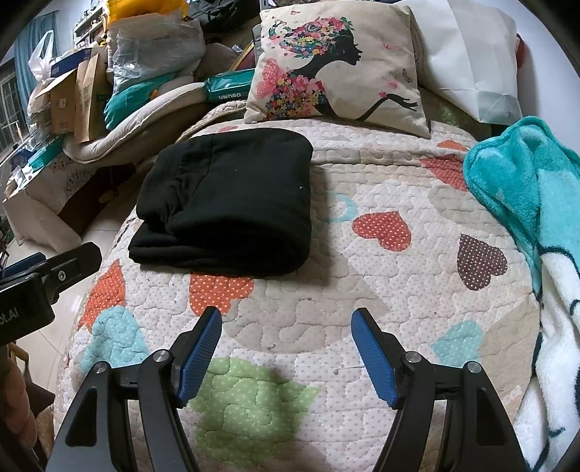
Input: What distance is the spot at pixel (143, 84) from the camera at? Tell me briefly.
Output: Roughly 46.2 cm.
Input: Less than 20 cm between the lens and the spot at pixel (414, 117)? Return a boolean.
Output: False
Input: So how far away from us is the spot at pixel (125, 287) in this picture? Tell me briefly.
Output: Roughly 18.9 cm from the viewpoint.
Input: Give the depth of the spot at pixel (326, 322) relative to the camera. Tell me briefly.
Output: It's about 16.4 cm away.
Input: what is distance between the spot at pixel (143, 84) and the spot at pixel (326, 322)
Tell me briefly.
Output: My estimate is 75.4 cm.
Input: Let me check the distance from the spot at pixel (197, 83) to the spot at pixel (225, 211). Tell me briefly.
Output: That's roughly 54.7 cm.
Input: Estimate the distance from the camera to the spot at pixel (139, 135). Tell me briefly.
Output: Around 46.4 cm.
